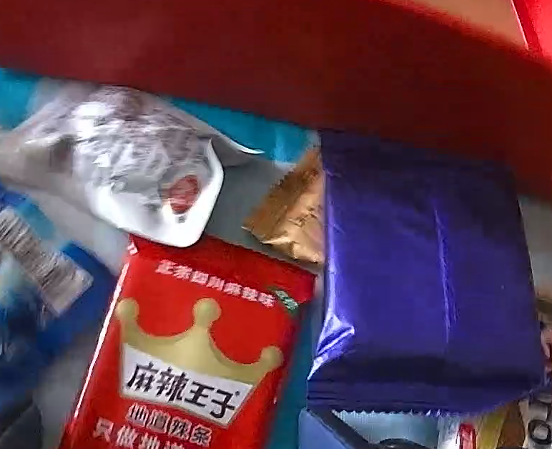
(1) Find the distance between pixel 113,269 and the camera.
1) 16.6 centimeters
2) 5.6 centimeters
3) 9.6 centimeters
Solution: 1
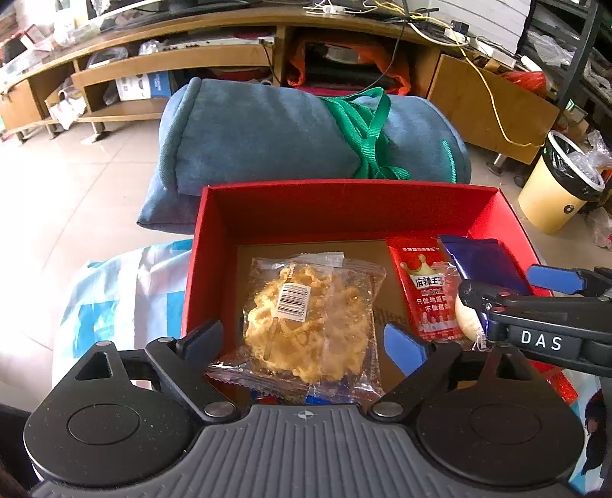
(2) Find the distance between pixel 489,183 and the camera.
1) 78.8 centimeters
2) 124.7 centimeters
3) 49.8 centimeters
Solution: 1
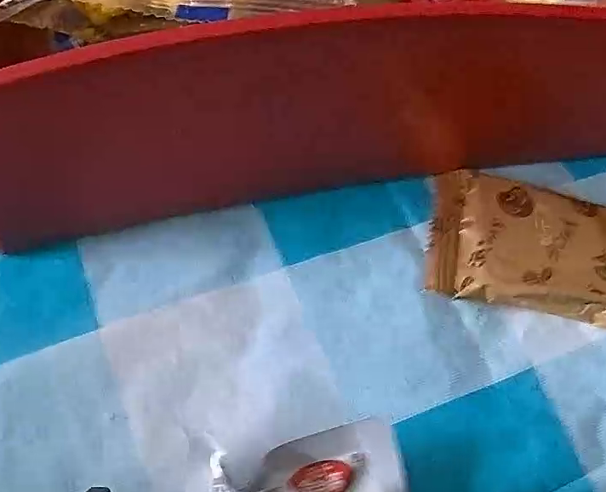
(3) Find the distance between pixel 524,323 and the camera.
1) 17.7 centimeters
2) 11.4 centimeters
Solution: 1
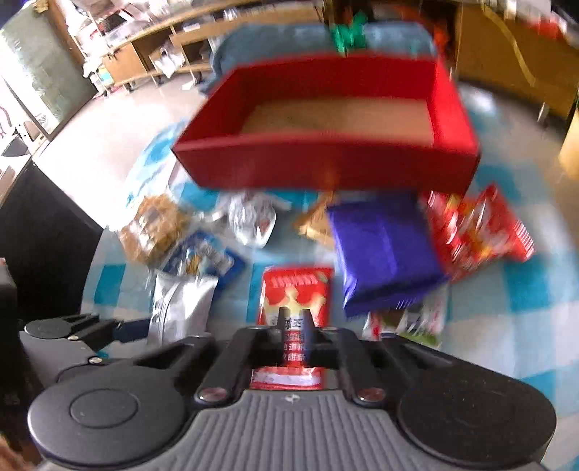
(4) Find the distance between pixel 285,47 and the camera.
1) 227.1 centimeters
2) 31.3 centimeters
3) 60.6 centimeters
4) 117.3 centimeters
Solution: 2
